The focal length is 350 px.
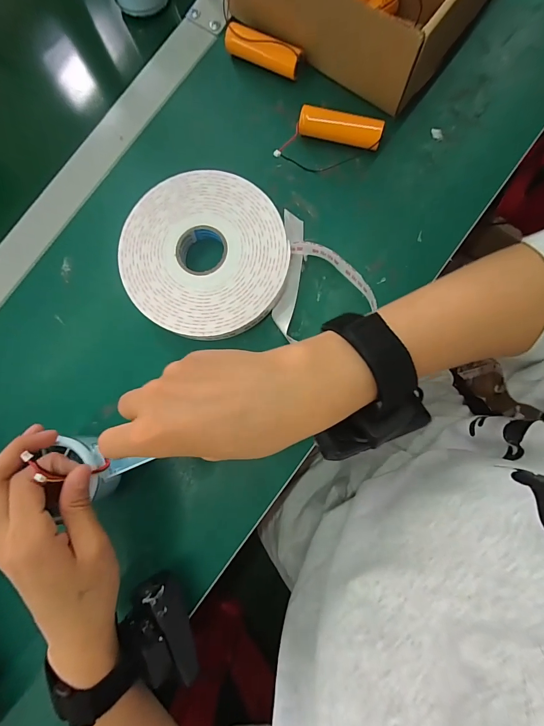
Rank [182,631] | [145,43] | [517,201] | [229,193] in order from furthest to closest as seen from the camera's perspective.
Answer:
[517,201], [145,43], [229,193], [182,631]

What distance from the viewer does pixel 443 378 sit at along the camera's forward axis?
48.4 cm

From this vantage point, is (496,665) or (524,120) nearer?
(496,665)

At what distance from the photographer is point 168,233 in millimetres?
295

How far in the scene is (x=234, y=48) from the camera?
0.316m

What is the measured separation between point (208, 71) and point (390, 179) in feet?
0.669

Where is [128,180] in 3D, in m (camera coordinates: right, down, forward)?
(-0.135, -0.171, 0.326)

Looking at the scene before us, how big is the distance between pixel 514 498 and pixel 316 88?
36.2 centimetres

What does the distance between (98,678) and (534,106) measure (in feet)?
1.798

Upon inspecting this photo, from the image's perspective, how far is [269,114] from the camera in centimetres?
32.8

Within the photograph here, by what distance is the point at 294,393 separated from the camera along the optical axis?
173 mm

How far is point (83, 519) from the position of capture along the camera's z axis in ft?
0.705

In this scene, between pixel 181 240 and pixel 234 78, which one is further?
pixel 234 78

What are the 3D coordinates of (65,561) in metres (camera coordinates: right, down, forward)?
(-0.117, 0.112, 0.197)

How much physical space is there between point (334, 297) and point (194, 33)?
0.292 m

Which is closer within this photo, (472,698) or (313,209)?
(472,698)

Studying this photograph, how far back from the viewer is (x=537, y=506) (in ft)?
0.525

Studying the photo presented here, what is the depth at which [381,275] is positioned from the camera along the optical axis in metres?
0.298

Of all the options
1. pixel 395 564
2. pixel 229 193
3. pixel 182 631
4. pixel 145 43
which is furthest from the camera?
pixel 145 43

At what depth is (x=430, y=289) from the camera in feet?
0.677

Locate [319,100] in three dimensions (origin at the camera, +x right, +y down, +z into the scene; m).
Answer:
(0.043, -0.242, 0.321)

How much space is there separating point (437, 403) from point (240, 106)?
386mm

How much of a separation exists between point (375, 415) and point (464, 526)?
0.244 ft
